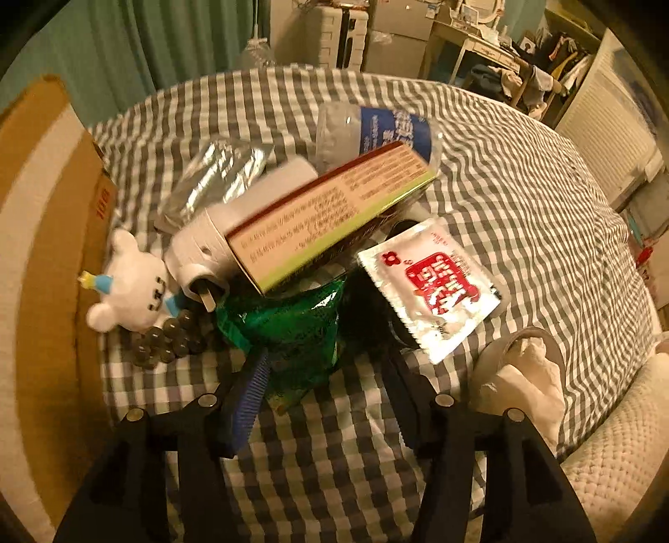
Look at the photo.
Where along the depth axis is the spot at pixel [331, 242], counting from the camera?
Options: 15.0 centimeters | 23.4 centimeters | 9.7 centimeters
9.7 centimeters
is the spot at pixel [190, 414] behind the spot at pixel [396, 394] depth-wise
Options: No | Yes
No
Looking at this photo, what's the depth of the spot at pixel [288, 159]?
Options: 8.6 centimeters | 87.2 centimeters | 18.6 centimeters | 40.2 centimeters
18.6 centimeters
